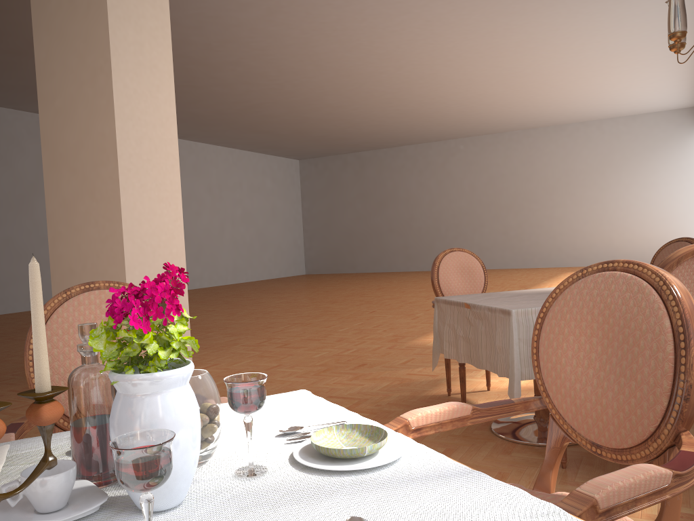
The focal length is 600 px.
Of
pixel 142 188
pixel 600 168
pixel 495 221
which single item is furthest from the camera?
pixel 495 221

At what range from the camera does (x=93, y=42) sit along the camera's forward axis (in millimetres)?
4627

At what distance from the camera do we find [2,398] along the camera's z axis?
174 inches

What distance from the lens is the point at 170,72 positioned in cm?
510

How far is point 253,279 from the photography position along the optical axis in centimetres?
1852

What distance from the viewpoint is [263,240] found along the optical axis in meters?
19.0

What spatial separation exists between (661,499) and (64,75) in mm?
5118

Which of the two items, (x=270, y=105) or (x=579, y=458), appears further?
(x=270, y=105)

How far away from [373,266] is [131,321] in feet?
63.1

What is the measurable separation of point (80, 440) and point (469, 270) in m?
3.27

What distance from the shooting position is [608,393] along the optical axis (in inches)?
47.4

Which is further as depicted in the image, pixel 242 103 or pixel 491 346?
pixel 242 103

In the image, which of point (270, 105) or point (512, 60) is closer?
point (512, 60)

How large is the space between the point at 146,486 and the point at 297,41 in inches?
354

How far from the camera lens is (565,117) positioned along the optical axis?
15.9 meters

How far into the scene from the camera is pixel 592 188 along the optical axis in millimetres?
16569

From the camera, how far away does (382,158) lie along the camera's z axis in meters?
19.5

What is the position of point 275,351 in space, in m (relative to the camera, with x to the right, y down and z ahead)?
(-0.69, 0.80, 5.77)

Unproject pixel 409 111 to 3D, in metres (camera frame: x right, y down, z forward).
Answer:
(1.47, -3.65, 14.06)

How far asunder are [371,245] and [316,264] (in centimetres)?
224

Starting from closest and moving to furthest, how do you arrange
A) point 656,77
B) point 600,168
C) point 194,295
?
point 656,77 → point 194,295 → point 600,168

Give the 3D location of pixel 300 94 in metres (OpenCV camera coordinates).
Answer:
(-0.92, -3.44, 11.94)

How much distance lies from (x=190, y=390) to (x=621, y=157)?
1747cm
